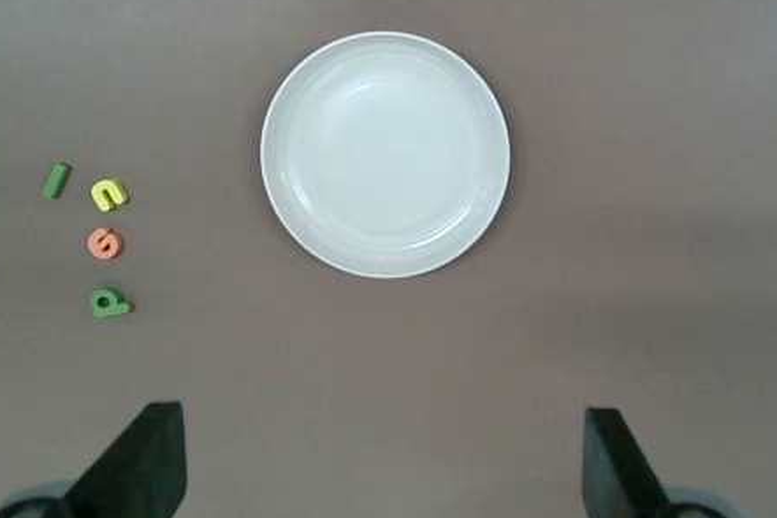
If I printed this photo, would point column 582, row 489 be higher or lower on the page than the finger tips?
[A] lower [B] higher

A

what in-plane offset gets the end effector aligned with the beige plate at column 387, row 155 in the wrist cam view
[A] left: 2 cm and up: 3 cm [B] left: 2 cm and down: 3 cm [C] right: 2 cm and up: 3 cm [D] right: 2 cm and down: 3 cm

A

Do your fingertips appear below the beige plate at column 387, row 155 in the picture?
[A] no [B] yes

B

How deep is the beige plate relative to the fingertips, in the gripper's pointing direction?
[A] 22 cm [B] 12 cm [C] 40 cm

C

